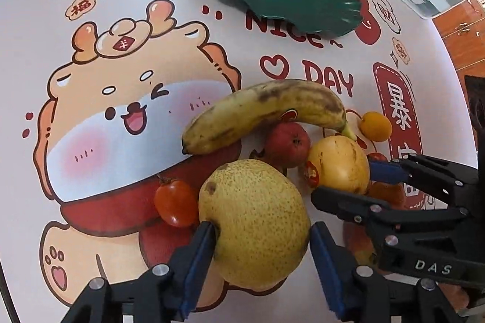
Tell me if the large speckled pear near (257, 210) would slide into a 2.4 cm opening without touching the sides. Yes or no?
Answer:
no
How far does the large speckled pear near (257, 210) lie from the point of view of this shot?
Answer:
about 10.5 cm
